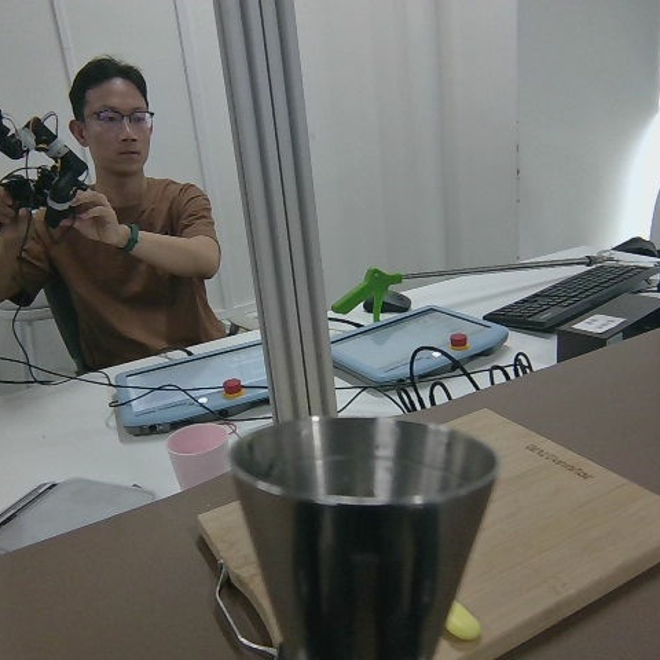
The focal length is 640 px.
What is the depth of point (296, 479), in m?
0.219
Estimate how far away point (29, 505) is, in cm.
76.3
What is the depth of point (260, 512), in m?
0.175
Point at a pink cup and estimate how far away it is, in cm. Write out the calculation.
Pixel: (197, 446)
Edge pixels: (172, 462), (227, 442)
Apparent size = sqrt((227 - 172)**2 + (462 - 442)**2) = 59 px
Physical size ~ 6.6 cm
Depth = focal length * physical size / apparent size = 640 * 6.6 / 59 = 71.6 cm
